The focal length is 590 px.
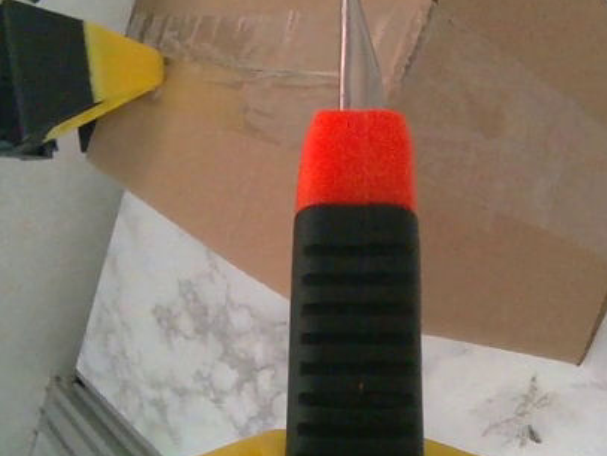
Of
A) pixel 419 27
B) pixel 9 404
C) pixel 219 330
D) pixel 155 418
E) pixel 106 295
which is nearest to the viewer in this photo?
pixel 419 27

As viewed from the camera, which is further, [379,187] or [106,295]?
[106,295]

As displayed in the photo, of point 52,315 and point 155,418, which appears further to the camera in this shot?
point 52,315

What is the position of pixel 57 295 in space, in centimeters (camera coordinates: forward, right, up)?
(77.7, -31.6, -8.8)

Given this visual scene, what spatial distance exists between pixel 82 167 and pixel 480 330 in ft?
2.228

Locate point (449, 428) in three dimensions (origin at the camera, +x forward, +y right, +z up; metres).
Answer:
(0.307, 0.078, -0.108)

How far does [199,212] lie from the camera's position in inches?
8.90

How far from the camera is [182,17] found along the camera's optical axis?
0.912 feet

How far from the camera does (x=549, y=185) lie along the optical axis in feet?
0.666

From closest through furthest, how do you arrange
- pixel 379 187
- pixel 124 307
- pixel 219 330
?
pixel 379 187 < pixel 219 330 < pixel 124 307

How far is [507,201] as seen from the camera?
0.192m

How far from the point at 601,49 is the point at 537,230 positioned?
68 mm

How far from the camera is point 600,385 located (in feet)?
0.828

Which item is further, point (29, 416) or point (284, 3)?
point (29, 416)

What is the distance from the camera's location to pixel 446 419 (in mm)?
310

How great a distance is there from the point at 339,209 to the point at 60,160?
2.522ft

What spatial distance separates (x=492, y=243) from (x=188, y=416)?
0.389 meters

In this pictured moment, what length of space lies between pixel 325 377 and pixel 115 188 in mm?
792

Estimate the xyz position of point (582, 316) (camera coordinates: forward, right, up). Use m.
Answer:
(0.247, 0.122, -0.039)

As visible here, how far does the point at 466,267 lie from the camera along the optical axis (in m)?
0.188

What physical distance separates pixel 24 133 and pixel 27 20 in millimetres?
49

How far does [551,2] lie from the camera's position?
179mm

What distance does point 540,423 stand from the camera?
10.60 inches
